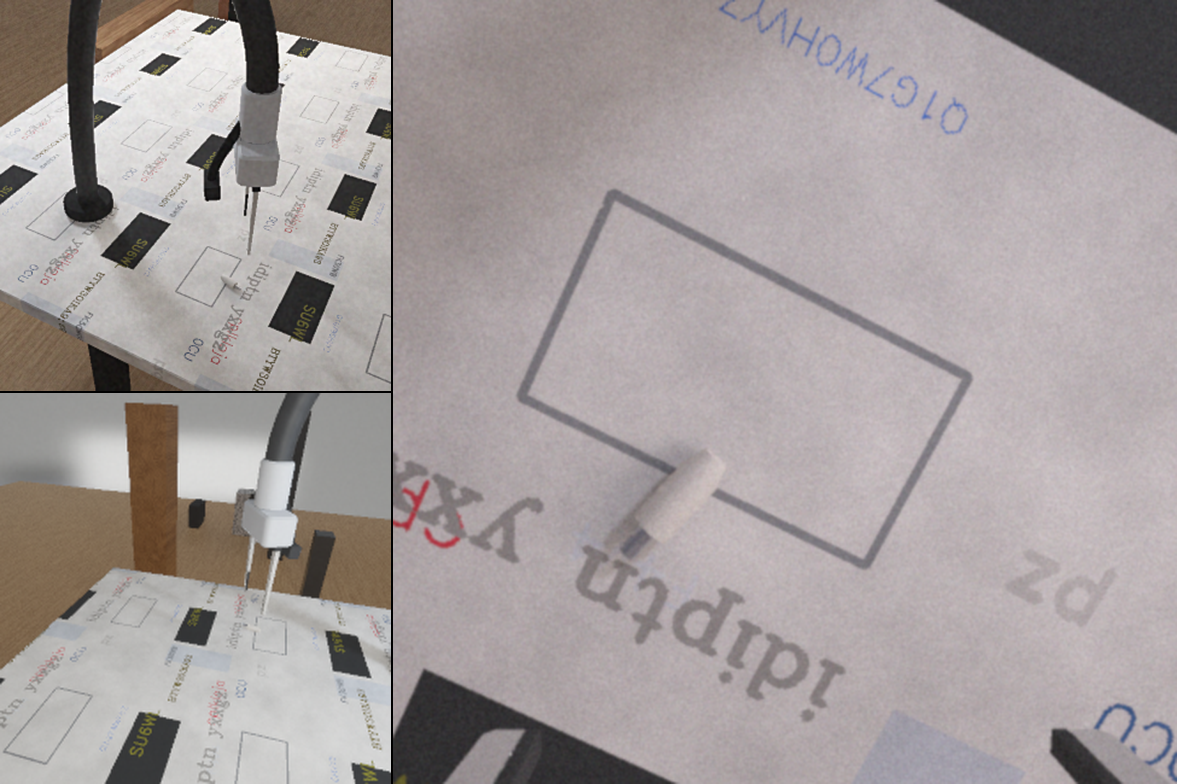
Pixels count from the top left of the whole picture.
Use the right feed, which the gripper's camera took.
How far is the fingertip position from the plug at x=675, y=501? I need it in cm. Roughly is fine. 8 centimetres
